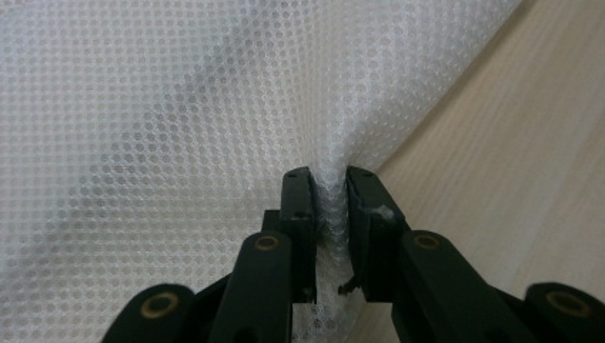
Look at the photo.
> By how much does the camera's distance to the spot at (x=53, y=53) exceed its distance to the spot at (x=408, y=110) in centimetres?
That's about 3.2 cm.
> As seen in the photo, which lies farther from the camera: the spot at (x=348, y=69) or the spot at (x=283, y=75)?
The spot at (x=283, y=75), by depth.
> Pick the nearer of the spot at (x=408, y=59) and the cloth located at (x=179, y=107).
The spot at (x=408, y=59).
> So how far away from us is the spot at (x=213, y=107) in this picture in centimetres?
I'd say 12.1 cm.
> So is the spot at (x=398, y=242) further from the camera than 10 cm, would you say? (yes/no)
No.
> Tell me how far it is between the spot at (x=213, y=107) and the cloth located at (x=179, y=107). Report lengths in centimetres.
Estimated: 1.3 cm.
